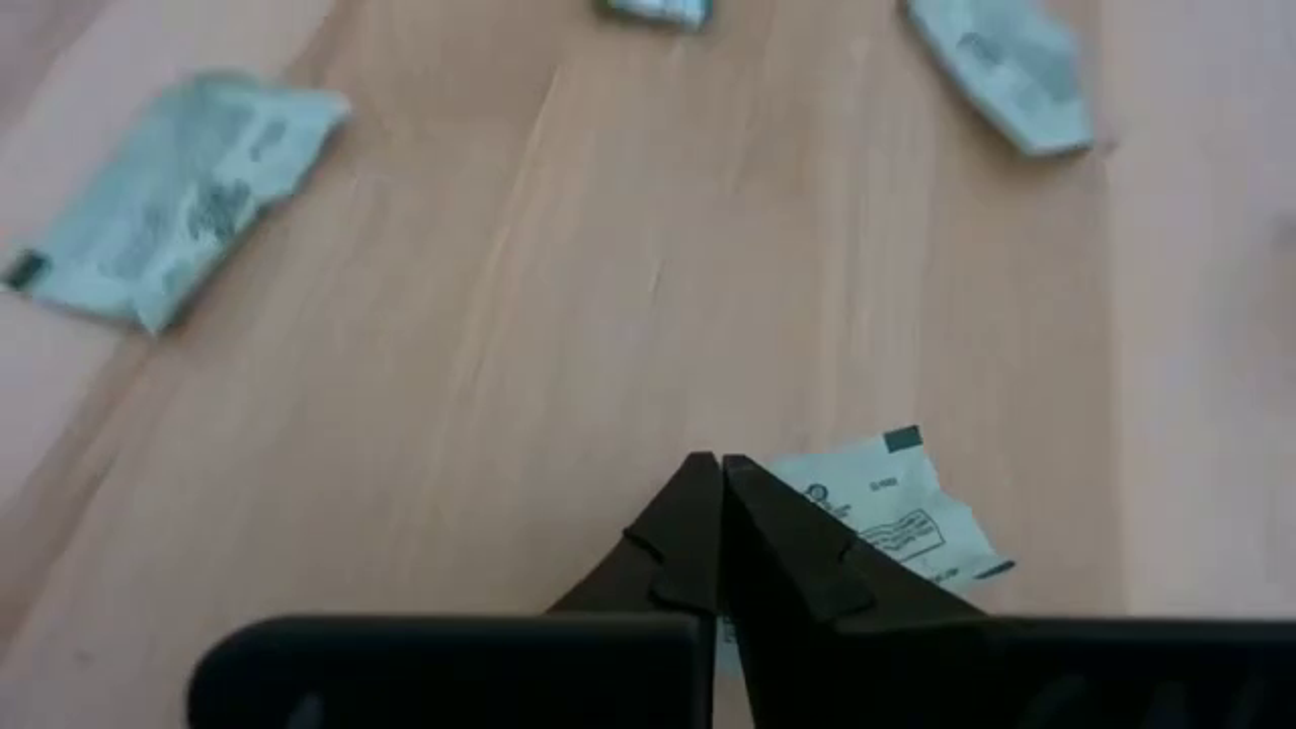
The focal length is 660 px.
Work out how long the pale green packet seen at (213, 158) is. Round it.
Taking its longest dimension, the pale green packet seen at (213, 158) measures about 6 centimeters.
